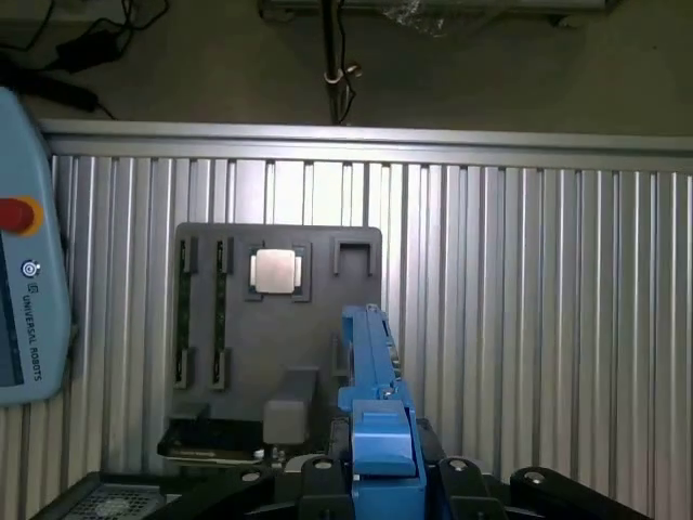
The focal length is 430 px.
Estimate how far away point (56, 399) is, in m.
0.422
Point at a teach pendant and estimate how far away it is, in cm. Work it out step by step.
Pixel: (27, 248)
Endpoints: (35, 127), (35, 401)
Size in pixels = 401 - 127 = 274 px
True size: about 25.6 cm
Distance = focal length * true size / size in pixels = 430 * 25.6 / 274 = 40.2 cm
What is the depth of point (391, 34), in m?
1.262
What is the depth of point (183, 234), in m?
0.421
